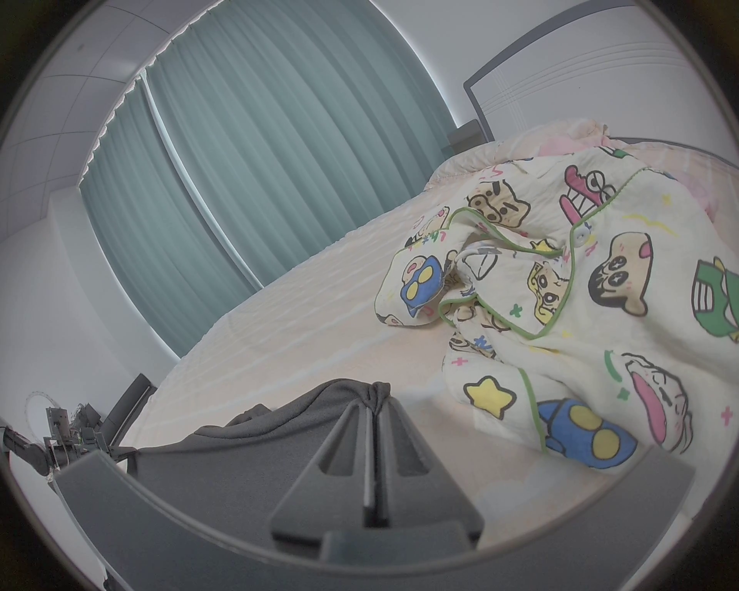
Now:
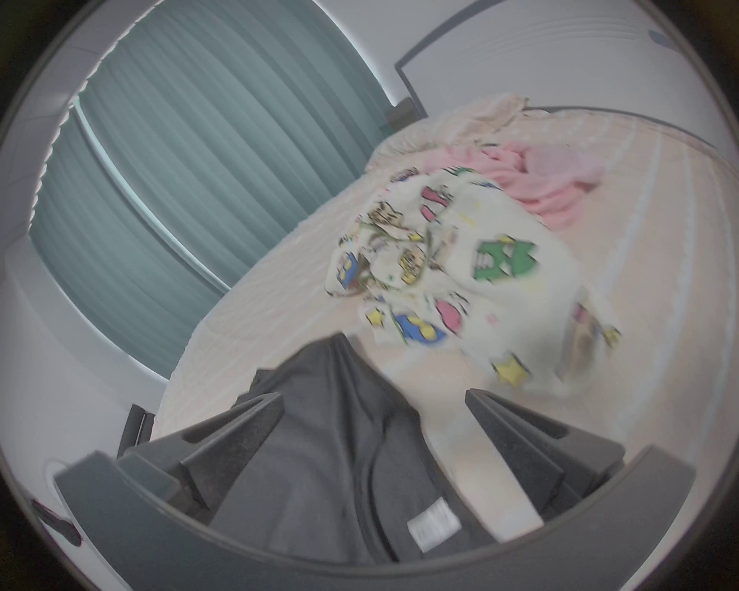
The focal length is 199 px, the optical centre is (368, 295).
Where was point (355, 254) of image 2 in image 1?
[440, 260]
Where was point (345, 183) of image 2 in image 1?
[400, 202]
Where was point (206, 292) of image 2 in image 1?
[240, 286]
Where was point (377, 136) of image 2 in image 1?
[439, 158]
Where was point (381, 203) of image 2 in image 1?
[496, 184]
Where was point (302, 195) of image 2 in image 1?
[354, 208]
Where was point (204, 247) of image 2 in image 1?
[246, 242]
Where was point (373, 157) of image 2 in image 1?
[435, 175]
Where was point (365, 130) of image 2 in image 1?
[427, 150]
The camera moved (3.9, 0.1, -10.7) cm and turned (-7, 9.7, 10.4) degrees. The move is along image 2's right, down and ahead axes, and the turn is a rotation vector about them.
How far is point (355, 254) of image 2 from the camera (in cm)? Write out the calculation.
Same point in image 1: (440, 260)
Lens distortion: small
Without the rotation = (440, 260) rotated by (7, -9.7, -10.4) degrees = (396, 227)
Disparity in x = 396 − 355 = 41 px
Pixels from centre = 396 − 368 = 28 px
Depth = (focal length × move right − pixels from centre × move ahead) ÷ disparity = (199 × 3.9 − 28 × (-10.7)) ÷ 41 = (776.1 − (-299.6)) ÷ 41 = 1075.7 ÷ 41 = 26.2 cm
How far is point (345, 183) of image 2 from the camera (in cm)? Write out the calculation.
Same point in image 1: (400, 202)
Lens distortion: too large to triangulate
Estimated depth ≈ 129.7 cm
